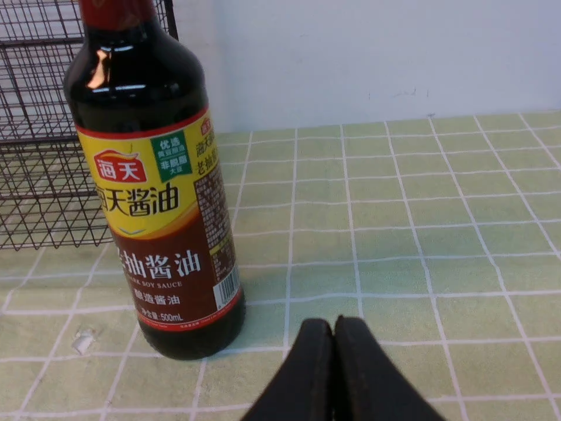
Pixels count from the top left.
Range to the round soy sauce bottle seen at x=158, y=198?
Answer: 23.8 centimeters
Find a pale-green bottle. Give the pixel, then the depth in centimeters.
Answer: pale-green bottle not visible
